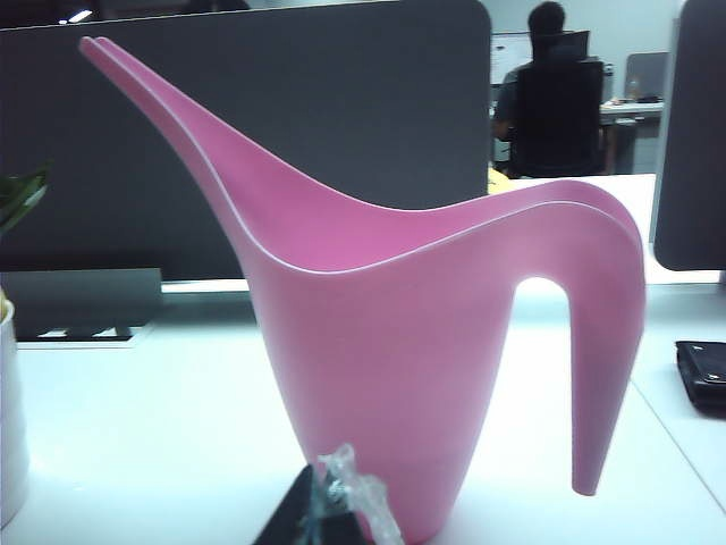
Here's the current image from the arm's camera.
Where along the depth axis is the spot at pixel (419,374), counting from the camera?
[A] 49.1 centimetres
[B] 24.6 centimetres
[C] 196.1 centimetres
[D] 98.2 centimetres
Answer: [B] 24.6 centimetres
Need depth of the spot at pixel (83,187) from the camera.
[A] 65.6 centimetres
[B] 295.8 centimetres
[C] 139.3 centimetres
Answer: [A] 65.6 centimetres
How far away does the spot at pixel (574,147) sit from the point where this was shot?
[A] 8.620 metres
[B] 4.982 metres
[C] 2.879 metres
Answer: [C] 2.879 metres
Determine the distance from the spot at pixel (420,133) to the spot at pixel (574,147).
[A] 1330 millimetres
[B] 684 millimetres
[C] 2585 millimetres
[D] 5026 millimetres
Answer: [C] 2585 millimetres
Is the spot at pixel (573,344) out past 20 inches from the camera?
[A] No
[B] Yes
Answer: [A] No
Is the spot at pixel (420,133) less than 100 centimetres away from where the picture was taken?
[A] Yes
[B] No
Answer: [A] Yes
